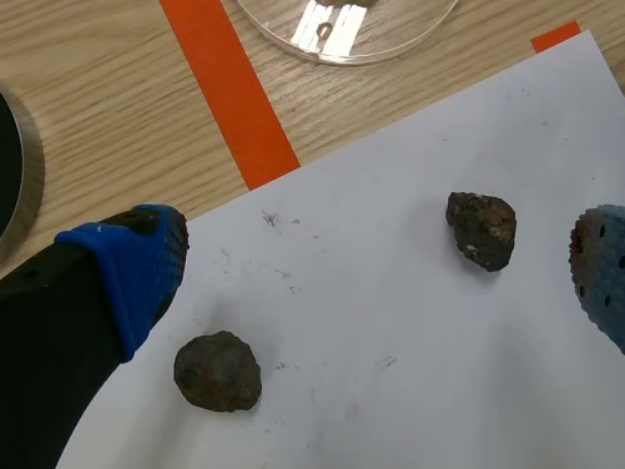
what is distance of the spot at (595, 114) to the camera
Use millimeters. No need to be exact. 172 mm.
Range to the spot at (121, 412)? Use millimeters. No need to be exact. 169 mm.
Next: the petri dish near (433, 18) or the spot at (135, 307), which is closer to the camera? The spot at (135, 307).
